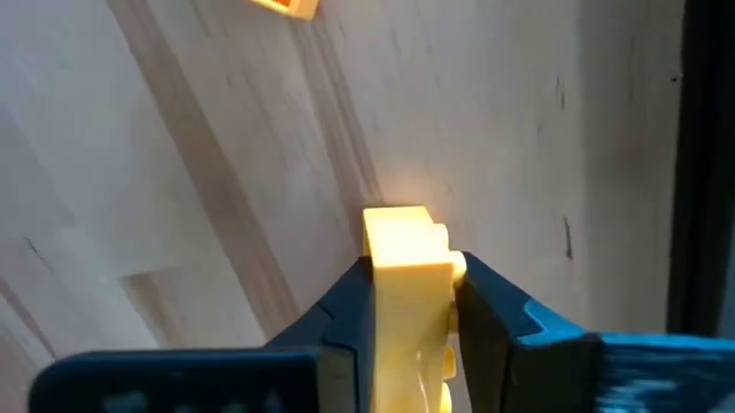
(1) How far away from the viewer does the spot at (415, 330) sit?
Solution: 91 mm
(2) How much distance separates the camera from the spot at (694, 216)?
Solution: 107 mm
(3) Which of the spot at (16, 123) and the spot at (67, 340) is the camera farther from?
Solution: the spot at (67, 340)
